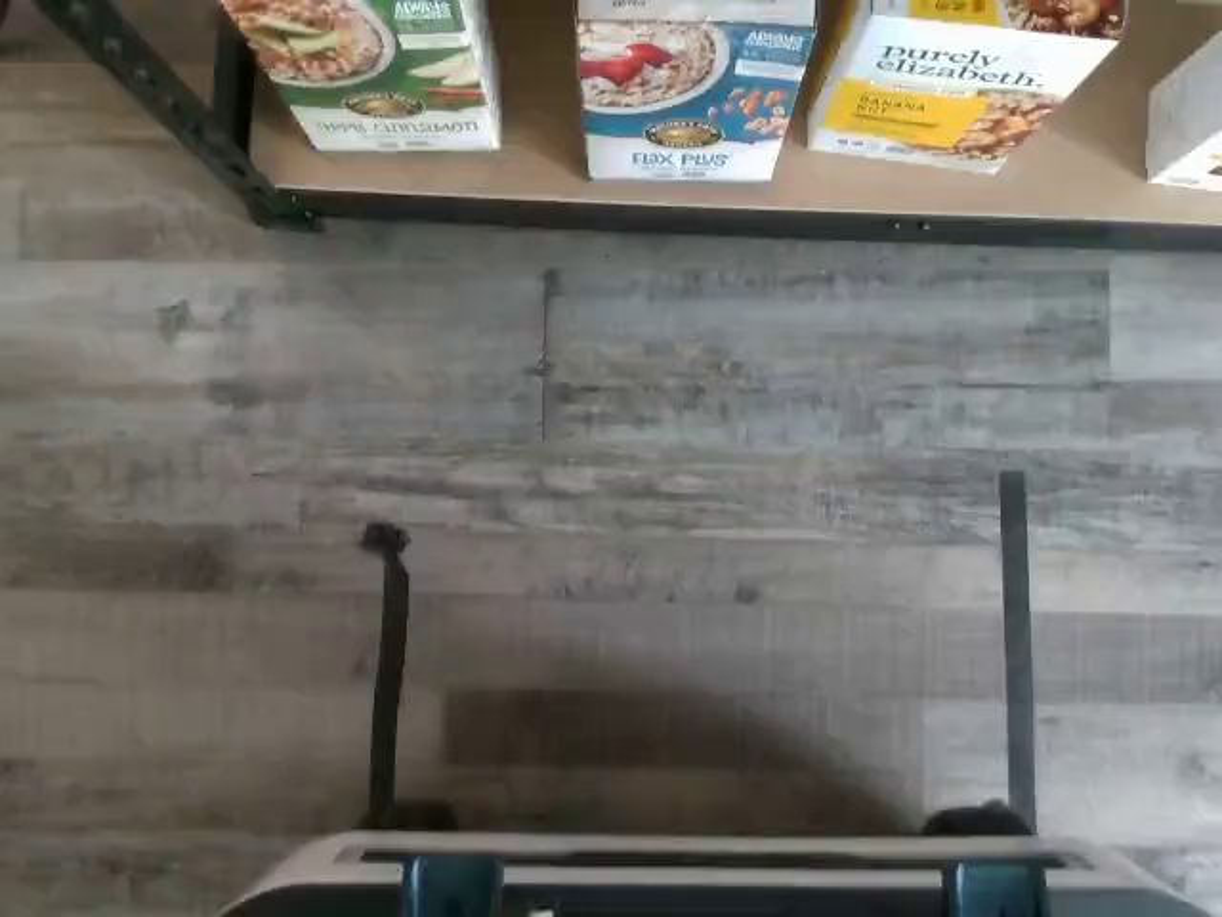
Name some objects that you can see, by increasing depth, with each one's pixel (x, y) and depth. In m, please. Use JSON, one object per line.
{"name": "white yellow granola box", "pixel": [701, 90], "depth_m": 0.663}
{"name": "white yellow granola box", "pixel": [963, 85], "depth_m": 0.664}
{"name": "green oatmeal box", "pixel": [356, 75], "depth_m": 0.674}
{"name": "white box", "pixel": [1184, 138], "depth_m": 0.744}
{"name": "metal shelf", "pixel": [1079, 182], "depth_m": 0.794}

